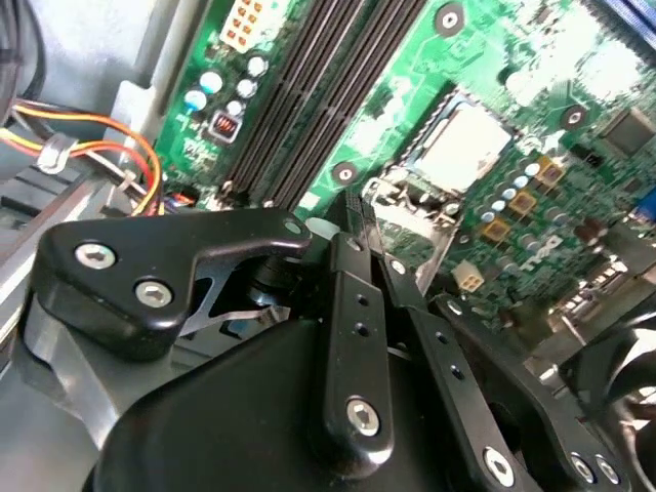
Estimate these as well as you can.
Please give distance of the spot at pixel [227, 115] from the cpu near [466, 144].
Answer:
Approximately 10.4 centimeters.
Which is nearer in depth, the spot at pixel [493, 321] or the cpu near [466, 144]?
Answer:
The cpu near [466, 144].
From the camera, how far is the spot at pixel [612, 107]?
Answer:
Approximately 18.1 centimeters.
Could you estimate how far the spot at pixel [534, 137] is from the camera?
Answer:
Approximately 18.8 centimeters.
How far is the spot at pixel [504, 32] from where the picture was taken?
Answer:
Approximately 16.1 centimeters.
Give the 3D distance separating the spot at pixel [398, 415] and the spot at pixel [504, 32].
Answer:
Approximately 15.6 centimeters.
